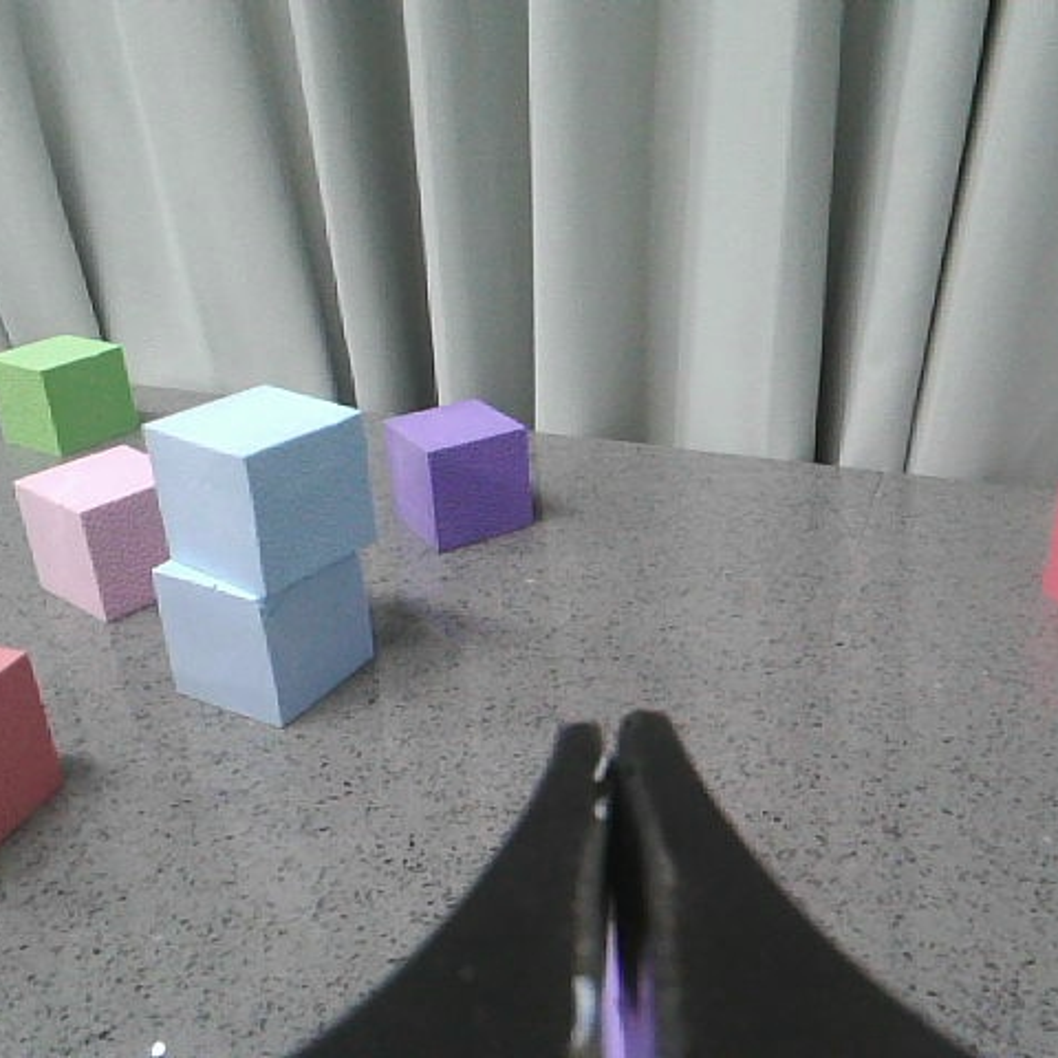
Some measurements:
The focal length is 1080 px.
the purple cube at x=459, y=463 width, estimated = 78 mm.
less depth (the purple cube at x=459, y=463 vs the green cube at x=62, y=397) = The purple cube.
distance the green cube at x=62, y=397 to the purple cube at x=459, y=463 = 310 mm.
